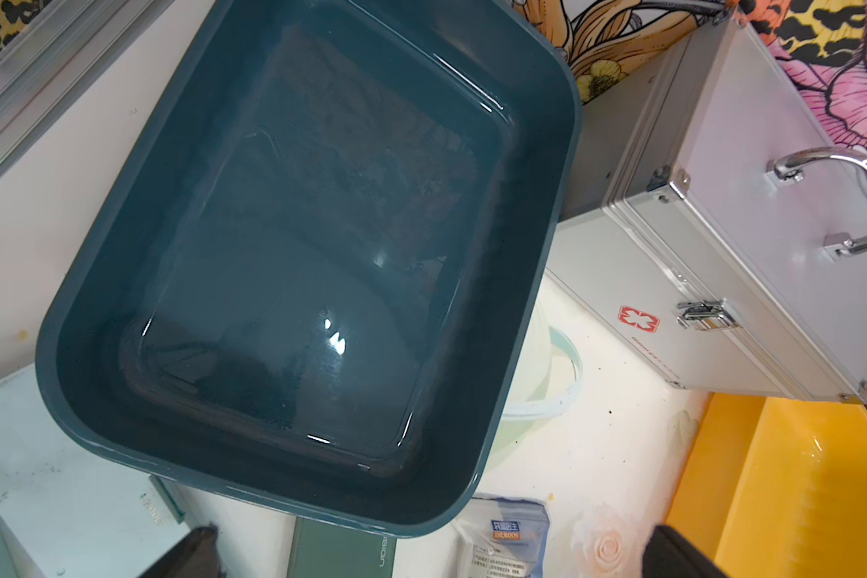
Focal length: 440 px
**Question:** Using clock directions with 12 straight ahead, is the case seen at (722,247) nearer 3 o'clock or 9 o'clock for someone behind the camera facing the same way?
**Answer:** 3 o'clock

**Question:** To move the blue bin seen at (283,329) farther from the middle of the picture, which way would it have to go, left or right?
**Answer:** left

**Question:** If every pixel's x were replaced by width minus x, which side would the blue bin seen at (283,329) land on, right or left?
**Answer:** right

